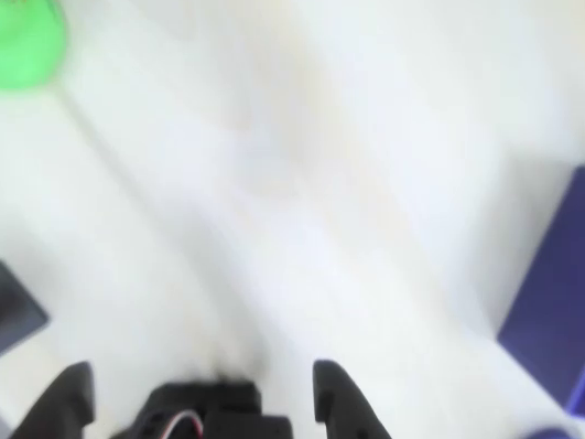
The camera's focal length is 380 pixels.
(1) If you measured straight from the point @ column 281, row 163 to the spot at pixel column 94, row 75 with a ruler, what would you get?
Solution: 0.137 meters.
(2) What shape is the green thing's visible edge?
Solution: Rounded
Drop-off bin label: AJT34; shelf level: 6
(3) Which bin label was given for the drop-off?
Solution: The drop-off bin label is AJT34.
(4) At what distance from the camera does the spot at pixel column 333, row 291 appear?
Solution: 0.276 meters.
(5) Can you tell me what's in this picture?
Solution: A blurry view of a pale surface with a rounded green object in the top left corner, a dark grey object at the left edge, a blue block-like object on the right, and black gripper parts along the bottom.
